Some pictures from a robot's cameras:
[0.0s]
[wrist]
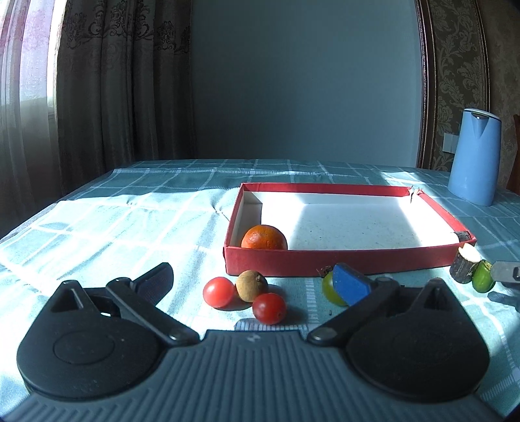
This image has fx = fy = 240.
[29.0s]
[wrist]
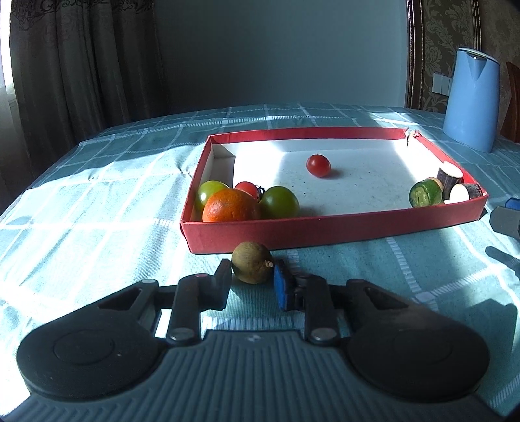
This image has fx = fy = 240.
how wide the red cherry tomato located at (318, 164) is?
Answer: The real-world width of the red cherry tomato located at (318, 164) is close to 2.9 centimetres.
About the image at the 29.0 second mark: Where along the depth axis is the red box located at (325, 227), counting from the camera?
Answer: Relative to the camera, the red box located at (325, 227) sits at a depth of 17.3 centimetres.
